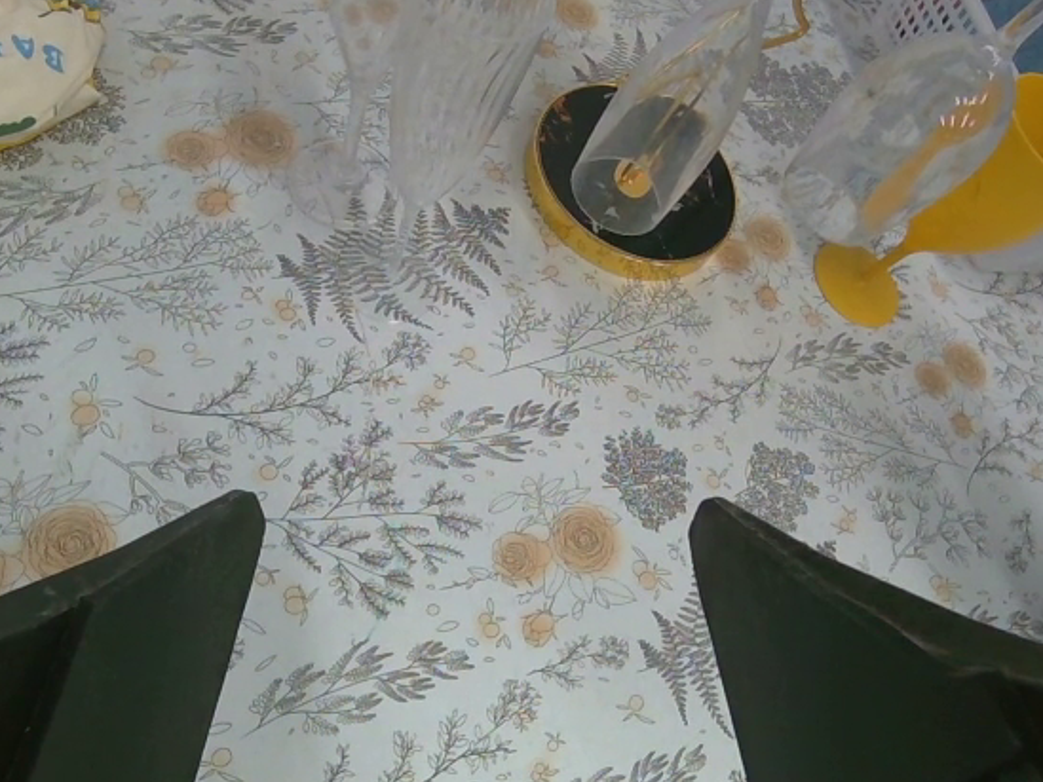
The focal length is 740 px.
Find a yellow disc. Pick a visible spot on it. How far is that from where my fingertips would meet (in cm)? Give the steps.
Where the fingertips would meet: pixel (466, 508), depth ≈ 14.9 cm
Yellow disc: pixel (857, 291), depth ≈ 55.4 cm
Ahead = object depth − fingertip depth = 55.4 − 14.9 = 40.5 cm
Right of the fingertips ≈ 28.5 cm
Down from the fingertips ≈ -11.3 cm
Total distance = √(ahead² + right² + down²) = √(40.5² + 28.5² + (-11.3)²) = 50.8 cm
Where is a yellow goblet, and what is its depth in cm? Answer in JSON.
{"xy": [1032, 183], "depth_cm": 40.3}
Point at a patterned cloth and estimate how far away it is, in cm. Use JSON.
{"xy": [474, 676], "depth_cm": 37.2}
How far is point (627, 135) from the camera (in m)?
0.414
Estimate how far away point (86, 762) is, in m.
0.086
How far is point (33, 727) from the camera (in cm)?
7.6
